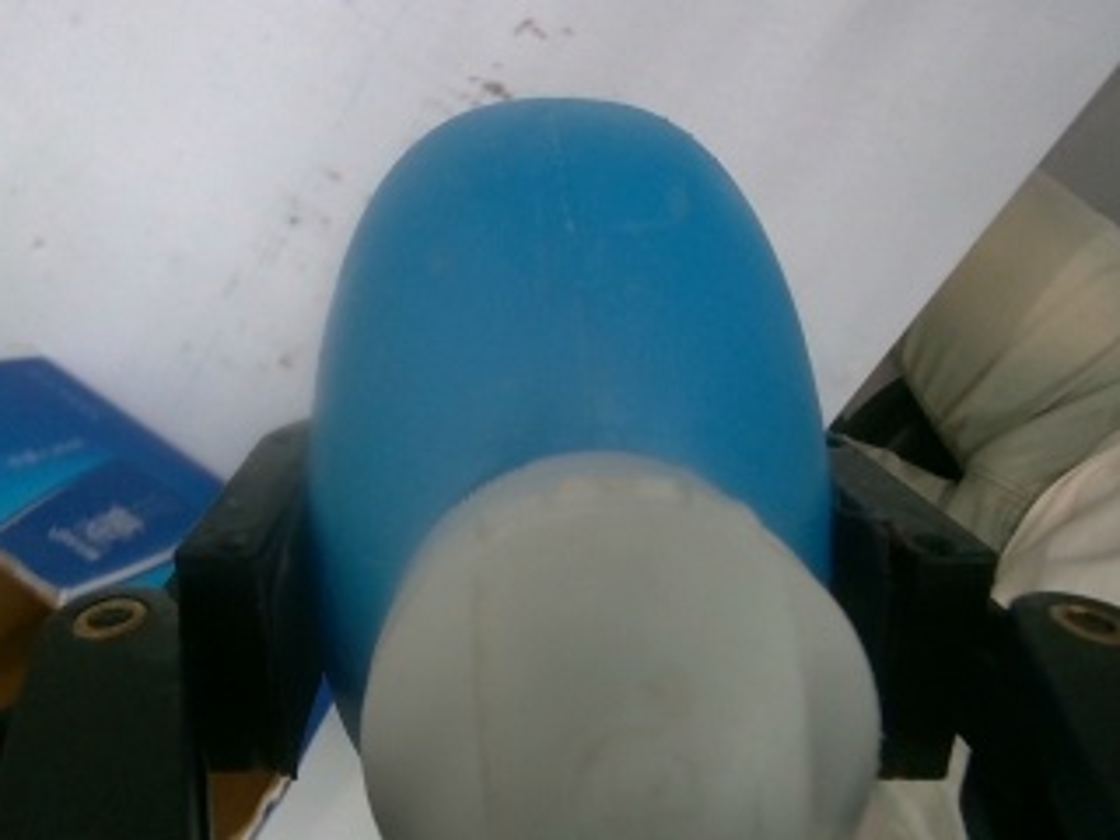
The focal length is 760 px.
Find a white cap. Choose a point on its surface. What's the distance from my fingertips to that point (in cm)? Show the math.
Where the fingertips would meet: at (541, 464), depth ≈ 11.2 cm
White cap: at (617, 691), depth ≈ 5.3 cm
Ahead = object depth - fingertip depth = 5.3 - 11.2 = -5.9 cm
Right of the fingertips ≈ 0.0 cm
Down from the fingertips ≈ 1.3 cm
Straight-line distance = √(ahead² + right² + down²) = √((-5.9)² + 0.0² + 1.3²) = 6.0 cm
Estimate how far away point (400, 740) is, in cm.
5.7
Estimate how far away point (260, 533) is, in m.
0.076
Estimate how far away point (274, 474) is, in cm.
9.0
